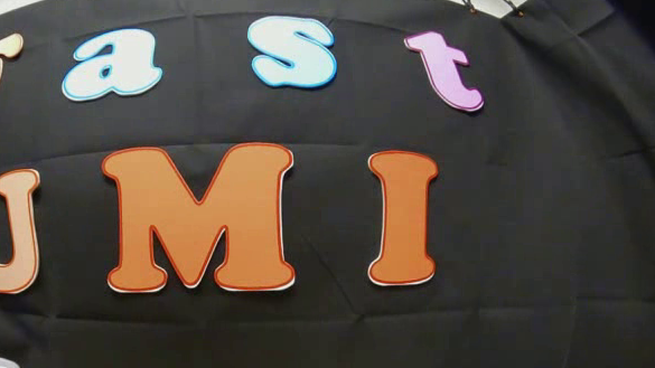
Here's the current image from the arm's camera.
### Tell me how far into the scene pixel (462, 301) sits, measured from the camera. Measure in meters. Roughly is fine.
0.70 m

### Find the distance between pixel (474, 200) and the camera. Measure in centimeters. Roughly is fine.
75 cm

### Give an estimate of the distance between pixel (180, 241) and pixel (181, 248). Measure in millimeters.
16 mm

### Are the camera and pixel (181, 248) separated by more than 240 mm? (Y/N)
Y

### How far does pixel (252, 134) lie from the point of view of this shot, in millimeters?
655 mm

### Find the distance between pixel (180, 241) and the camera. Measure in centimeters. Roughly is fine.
57 cm

